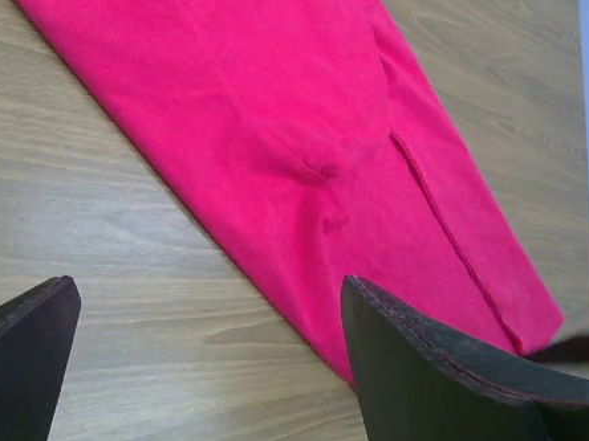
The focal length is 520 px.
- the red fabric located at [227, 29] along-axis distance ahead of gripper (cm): 21.9
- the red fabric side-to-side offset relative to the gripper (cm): 0.6 right
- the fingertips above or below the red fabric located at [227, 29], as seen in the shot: below
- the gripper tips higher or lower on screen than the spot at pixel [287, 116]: lower
